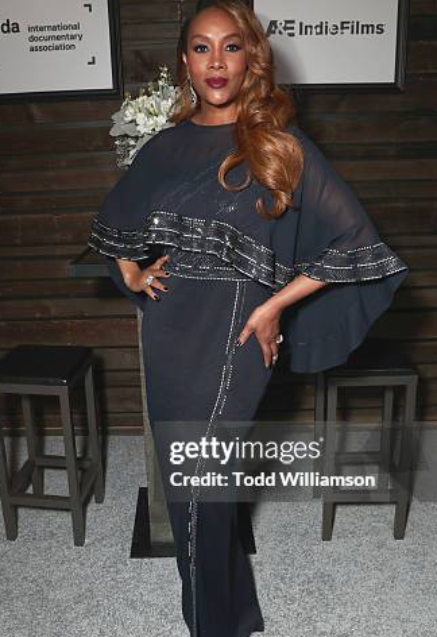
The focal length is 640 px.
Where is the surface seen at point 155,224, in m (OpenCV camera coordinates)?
(-0.16, -0.24, 1.62)

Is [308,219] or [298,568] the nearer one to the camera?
[308,219]

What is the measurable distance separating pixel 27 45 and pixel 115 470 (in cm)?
198

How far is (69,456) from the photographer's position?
2.33 metres

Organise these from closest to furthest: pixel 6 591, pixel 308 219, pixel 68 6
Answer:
pixel 308 219, pixel 6 591, pixel 68 6

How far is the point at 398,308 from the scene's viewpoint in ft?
10.5

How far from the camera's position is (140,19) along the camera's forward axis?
9.29 feet

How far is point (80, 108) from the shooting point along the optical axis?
294 cm

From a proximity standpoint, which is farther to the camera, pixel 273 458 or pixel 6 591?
pixel 273 458

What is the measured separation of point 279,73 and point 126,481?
1964 millimetres

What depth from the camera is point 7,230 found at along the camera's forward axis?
3104 mm

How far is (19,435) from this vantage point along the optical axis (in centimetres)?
334

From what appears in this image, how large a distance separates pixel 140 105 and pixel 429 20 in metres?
1.57

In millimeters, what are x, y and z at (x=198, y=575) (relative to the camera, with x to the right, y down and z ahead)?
(-53, 695, 1714)

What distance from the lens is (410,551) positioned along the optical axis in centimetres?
236

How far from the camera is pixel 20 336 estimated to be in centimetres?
324

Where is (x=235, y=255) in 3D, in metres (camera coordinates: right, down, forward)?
(0.04, -0.15, 1.56)

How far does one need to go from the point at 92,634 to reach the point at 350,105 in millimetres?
2421

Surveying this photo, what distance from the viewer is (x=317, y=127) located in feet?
9.76

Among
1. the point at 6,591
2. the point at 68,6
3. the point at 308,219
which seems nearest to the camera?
the point at 308,219

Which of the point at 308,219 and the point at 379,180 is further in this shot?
the point at 379,180

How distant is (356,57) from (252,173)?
167cm

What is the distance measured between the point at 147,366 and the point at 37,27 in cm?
189
